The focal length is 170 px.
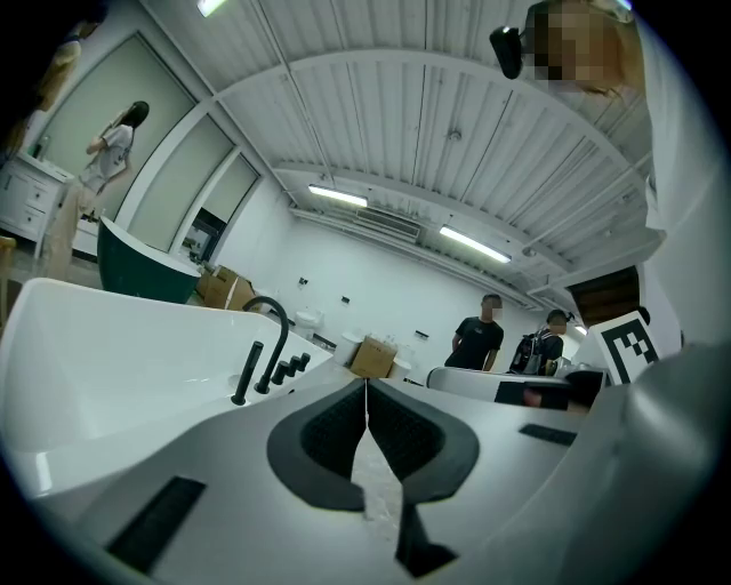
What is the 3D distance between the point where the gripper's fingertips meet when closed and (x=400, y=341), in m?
3.530

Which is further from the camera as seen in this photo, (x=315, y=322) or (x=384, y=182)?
(x=315, y=322)

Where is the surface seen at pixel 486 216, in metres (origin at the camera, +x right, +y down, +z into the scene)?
(1.680, -1.071, 1.990)

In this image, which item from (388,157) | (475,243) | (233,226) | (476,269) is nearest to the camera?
(388,157)

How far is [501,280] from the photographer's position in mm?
3305

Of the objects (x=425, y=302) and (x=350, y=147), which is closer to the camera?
(x=350, y=147)

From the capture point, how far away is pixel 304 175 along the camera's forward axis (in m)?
2.902

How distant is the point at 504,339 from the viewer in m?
3.138

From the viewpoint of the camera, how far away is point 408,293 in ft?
11.765

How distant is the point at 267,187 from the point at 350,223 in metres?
1.959

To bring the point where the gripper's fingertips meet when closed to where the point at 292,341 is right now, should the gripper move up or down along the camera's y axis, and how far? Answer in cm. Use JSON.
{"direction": "down", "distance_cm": 31.3}

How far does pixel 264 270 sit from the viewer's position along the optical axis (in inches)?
154.18

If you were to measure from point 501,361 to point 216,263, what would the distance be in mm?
6195

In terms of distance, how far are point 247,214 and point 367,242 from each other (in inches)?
104.27

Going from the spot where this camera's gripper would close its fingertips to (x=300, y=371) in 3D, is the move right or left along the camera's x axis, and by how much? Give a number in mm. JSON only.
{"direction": "left", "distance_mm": 316}

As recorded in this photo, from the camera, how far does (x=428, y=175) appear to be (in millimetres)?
1930

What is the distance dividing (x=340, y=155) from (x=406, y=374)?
3685 millimetres

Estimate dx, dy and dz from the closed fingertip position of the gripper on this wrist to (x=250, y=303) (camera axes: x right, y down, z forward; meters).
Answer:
(-0.403, -0.019, 0.422)

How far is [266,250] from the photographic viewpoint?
12.380 ft

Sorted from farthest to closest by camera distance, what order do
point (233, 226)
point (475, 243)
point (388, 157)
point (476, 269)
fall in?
1. point (476, 269)
2. point (233, 226)
3. point (475, 243)
4. point (388, 157)

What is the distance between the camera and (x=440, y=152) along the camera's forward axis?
1520 mm

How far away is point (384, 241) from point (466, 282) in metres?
2.019

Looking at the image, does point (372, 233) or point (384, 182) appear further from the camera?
point (372, 233)

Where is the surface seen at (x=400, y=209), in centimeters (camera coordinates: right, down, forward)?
(63.9, -152.2, 290.9)

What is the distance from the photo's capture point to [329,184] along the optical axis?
2924mm

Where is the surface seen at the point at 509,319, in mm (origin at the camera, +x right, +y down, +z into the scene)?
(3268, 587, 3194)

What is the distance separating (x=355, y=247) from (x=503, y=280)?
3.495m
